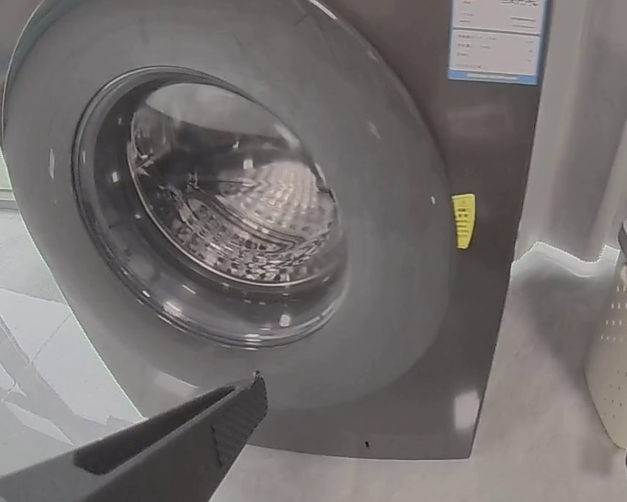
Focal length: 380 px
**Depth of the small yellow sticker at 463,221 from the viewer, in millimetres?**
The small yellow sticker at 463,221 sits about 314 mm away.

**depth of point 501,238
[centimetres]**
Depth: 31.5 cm.

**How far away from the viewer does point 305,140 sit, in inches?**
Roughly 11.8 in from the viewpoint.

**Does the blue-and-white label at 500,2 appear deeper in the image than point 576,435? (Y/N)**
N

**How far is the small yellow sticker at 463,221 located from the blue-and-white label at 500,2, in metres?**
Roughly 0.182 m in a straight line.

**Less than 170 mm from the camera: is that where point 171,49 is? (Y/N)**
N

